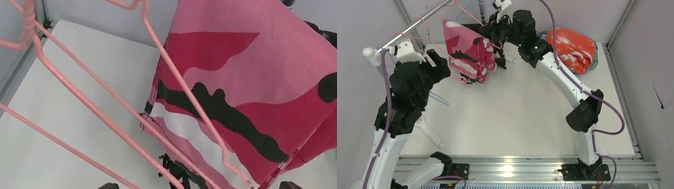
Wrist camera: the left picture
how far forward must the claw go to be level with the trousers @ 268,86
17.3 cm

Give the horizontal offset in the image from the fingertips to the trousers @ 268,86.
right: 6.9 cm

